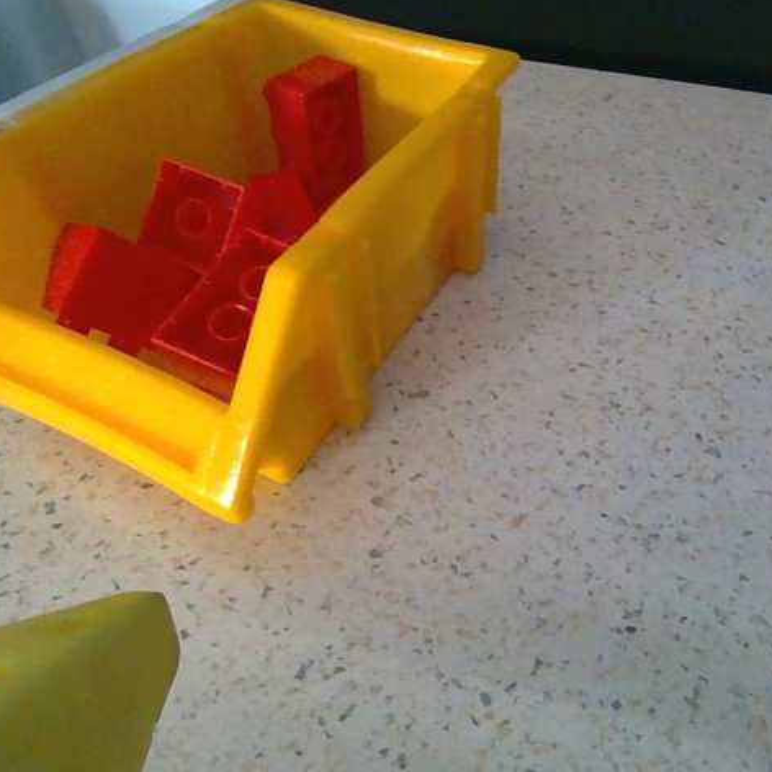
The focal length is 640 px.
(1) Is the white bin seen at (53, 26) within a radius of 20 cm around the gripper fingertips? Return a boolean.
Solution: False
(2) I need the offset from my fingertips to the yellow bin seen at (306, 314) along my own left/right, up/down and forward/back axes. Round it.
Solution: Left 4 cm; up 2 cm; forward 8 cm
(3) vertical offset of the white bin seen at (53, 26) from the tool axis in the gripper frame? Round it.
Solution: Up 9 cm
